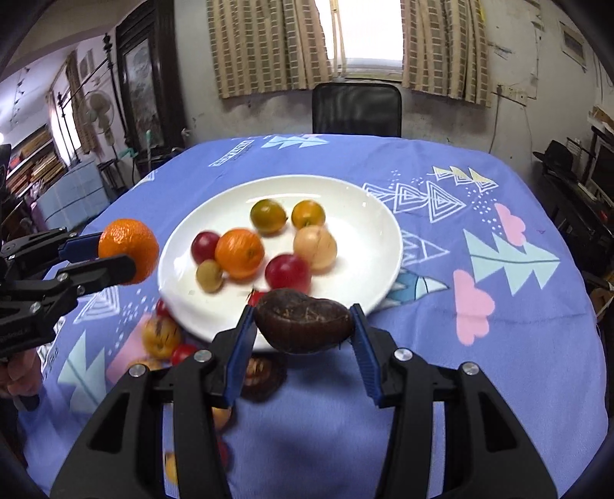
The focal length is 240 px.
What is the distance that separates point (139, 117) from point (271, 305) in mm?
1965

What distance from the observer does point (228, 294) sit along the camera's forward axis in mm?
215

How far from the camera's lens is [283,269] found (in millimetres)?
187

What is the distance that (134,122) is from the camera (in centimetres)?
127.0

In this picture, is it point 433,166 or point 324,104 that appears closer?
point 433,166

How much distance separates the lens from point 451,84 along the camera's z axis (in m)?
0.716

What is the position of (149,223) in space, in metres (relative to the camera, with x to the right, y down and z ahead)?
(-0.266, -0.048, 0.342)

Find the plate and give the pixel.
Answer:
(364,238)

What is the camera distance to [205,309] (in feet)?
0.659

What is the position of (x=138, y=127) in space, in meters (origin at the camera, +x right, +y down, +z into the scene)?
(-1.277, -0.950, 1.296)

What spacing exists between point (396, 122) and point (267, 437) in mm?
1147

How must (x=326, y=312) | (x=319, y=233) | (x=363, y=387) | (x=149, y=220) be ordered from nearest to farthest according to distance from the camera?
1. (x=326, y=312)
2. (x=363, y=387)
3. (x=319, y=233)
4. (x=149, y=220)

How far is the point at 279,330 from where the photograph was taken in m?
0.100

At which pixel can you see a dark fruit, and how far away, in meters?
(303, 320), 0.099 meters

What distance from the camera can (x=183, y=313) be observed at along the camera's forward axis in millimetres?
172

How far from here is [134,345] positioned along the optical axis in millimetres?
181

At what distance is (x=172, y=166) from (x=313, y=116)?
751mm

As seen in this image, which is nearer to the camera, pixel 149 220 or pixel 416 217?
pixel 416 217

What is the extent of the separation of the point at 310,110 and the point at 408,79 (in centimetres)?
58.0
